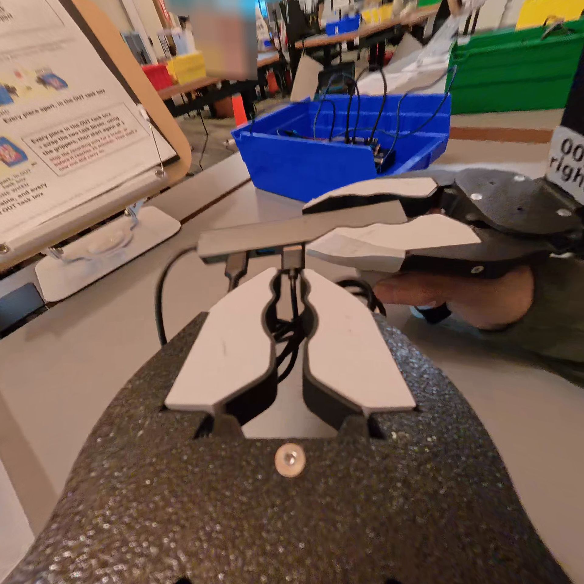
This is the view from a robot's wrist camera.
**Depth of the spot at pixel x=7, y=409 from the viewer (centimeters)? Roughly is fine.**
25 cm

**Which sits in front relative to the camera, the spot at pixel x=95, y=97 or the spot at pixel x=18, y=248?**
the spot at pixel x=18, y=248

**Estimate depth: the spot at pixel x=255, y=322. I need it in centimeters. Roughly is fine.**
9 cm

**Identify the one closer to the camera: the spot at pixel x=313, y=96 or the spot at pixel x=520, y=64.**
the spot at pixel x=520, y=64

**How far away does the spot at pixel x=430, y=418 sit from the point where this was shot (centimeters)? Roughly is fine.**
6 cm

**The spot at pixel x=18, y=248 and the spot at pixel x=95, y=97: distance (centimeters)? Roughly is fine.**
21 cm

